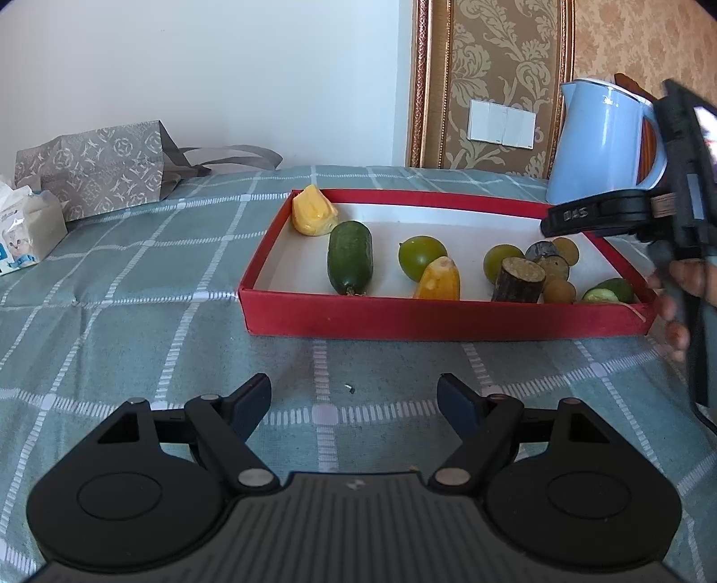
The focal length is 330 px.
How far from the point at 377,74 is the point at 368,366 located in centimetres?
66.1

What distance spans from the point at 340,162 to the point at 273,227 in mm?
508

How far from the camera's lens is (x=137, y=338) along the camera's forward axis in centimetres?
19.0

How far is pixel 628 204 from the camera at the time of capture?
148 mm

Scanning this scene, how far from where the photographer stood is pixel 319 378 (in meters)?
0.178

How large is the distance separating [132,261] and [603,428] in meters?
0.357

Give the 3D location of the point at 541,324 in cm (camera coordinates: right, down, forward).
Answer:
(11.7, 1.6, 18.8)

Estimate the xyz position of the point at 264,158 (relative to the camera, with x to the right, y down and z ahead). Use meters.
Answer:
(-0.150, -0.232, 0.507)

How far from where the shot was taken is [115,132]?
0.329 metres

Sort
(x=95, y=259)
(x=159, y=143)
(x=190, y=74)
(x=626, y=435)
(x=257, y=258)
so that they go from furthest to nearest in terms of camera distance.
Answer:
(x=190, y=74), (x=159, y=143), (x=95, y=259), (x=257, y=258), (x=626, y=435)

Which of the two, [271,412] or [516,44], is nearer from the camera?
[271,412]

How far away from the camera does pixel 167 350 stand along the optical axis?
0.601ft

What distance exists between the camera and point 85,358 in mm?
169

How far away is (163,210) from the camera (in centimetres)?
38.2

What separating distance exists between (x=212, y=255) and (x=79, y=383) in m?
0.166

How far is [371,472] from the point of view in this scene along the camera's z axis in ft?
0.438

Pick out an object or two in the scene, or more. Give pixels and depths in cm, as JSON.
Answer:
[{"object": "red tray", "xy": [448, 316], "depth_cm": 18.5}]

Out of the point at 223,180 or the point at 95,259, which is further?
the point at 223,180
